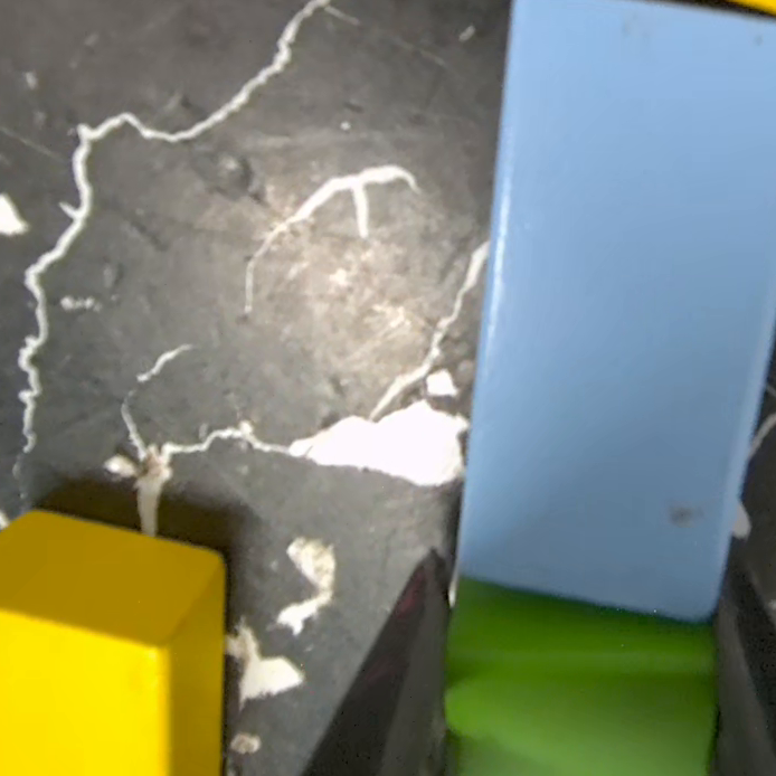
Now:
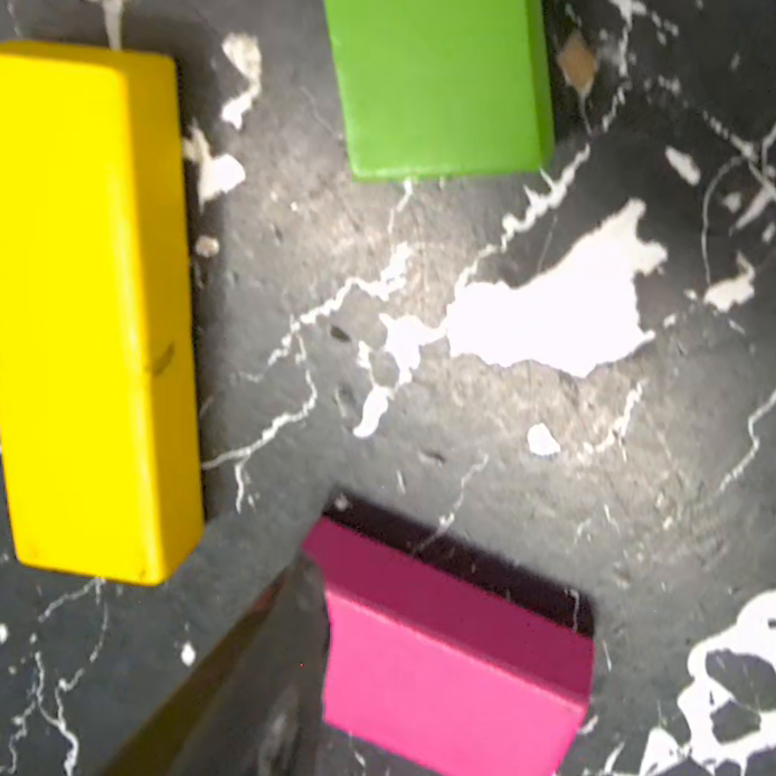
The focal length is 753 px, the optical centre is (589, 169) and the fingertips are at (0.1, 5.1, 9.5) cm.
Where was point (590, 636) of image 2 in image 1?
out of view
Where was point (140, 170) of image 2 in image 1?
[174, 750]
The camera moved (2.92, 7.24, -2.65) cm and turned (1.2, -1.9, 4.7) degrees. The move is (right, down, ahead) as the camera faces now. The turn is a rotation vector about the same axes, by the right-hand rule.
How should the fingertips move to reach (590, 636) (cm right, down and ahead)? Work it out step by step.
Match in image 1: out of view, so can't triangulate
Estimated depth ≈ 15.1 cm
Right of the camera ≈ 0.0 cm
Down from the camera ≈ 8.8 cm
From the fingertips = (right, down, depth) − fingertips = (0.0, 8.8, 15.1) − (0.1, 5.1, 9.5) = (-0.1, 3.7, 5.6) cm
Would the fingertips close on that exact spot? no
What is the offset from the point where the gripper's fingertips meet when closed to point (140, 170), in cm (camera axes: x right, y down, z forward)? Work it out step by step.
Match in image 1: (174, 750)
Lens distortion: small
Without the rotation = (174, 750) rotated by (-1.2, 1.9, -4.7) degrees = (249, 797)
Disparity in y = 797 − 170 = 627 px
Pixels from centre = 797 − 169 = 628 px
Depth = (focal length × move down − pixels from centre × move ahead) ÷ disparity = (753 × 7.24 − 628 × (-2.65)) ÷ 627 = (5451.72 − (-1664.2)) ÷ 627 = 7115.92 ÷ 627 = 11.3 cm
Right of the camera = (x − centre x) × depth ÷ focal length = (140 − 589) × 11.3 ÷ 753 = -6.7 cm
Down from the camera = (y − centre y) × depth ÷ focal length = (170 − 169) × 11.3 ÷ 753 = 0.0 cm
From the fingertips = (right, down, depth) − fingertips = (-6.7, 0.0, 11.3) − (0.1, 5.1, 9.5) = (-6.8, -5.1, 1.8) cm
Would the fingertips close on that exact spot? no
